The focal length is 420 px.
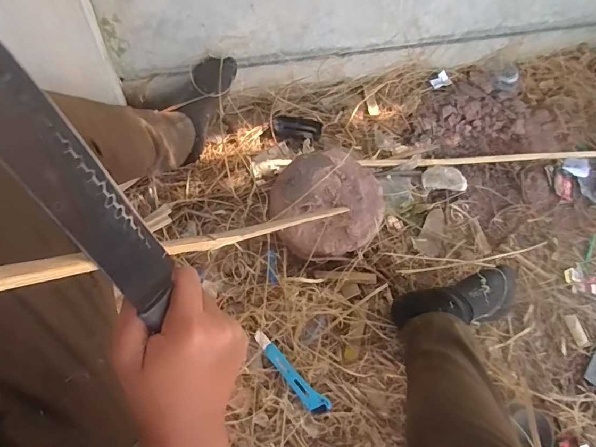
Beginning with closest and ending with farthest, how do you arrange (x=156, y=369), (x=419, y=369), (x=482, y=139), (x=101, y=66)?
(x=156, y=369), (x=419, y=369), (x=101, y=66), (x=482, y=139)

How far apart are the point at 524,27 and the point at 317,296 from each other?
2.734ft

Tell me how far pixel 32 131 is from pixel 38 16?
0.582 meters

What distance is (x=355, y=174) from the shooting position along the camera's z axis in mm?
803

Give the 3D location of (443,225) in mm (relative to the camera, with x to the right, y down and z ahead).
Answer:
(311, 5, 896)

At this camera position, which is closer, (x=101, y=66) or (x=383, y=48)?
(x=101, y=66)

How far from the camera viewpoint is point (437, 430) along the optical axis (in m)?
0.499

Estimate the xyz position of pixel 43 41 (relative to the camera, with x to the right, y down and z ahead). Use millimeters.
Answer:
(-404, -289, 654)

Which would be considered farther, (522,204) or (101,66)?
(522,204)

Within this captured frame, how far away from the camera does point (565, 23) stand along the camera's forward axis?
104.3cm

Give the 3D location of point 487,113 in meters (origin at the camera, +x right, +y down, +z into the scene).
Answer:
(0.469, -0.273, 1.043)

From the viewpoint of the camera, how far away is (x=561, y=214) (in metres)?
0.930

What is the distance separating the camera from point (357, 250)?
0.823 meters

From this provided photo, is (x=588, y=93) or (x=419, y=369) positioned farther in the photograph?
(x=588, y=93)

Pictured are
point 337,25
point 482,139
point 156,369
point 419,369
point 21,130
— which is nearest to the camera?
point 21,130

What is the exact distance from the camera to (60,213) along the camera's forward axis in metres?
0.202

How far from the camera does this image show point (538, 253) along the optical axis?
0.878 m

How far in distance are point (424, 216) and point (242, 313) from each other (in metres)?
0.434

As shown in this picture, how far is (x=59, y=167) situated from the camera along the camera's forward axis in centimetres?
19.9

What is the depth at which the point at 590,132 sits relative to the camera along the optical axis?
1037mm

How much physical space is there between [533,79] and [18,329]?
121.7 centimetres

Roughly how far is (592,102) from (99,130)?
45.80 inches

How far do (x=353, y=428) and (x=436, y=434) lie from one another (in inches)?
8.98
